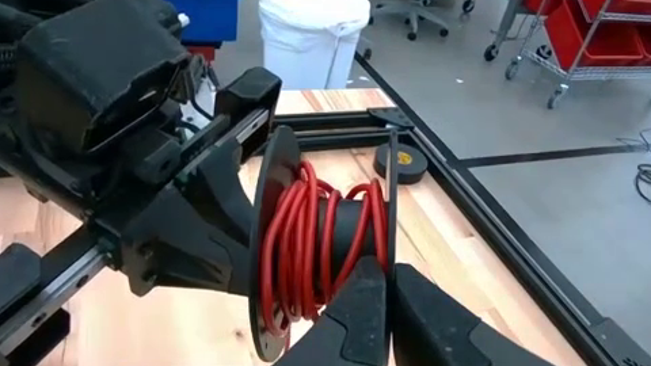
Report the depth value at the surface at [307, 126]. Approximately 67.1 cm.
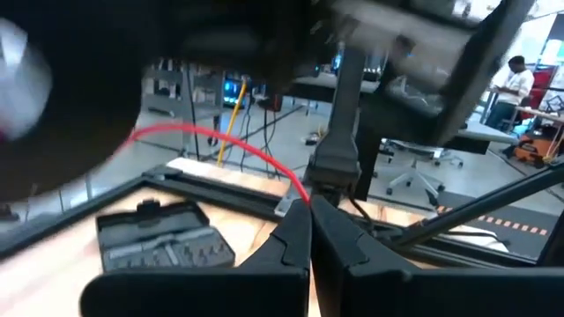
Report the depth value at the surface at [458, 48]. Approximately 7.6 cm.
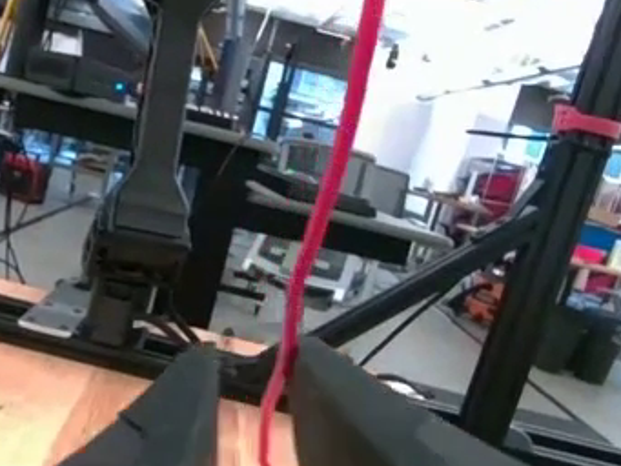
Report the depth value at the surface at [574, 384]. Approximately 435.1 cm.
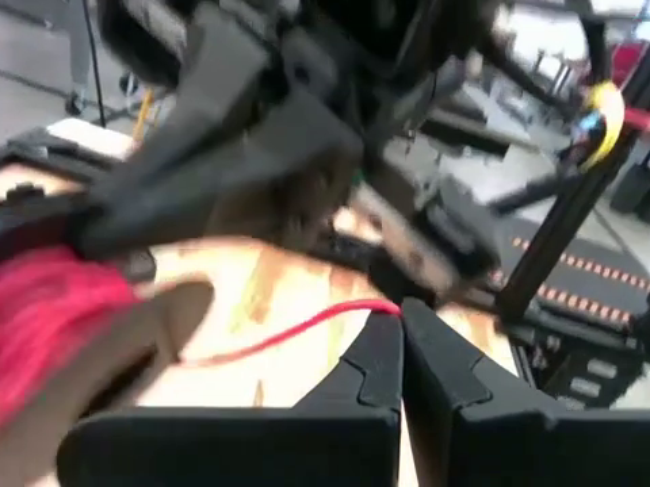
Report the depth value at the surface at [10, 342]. Approximately 9.0 cm.
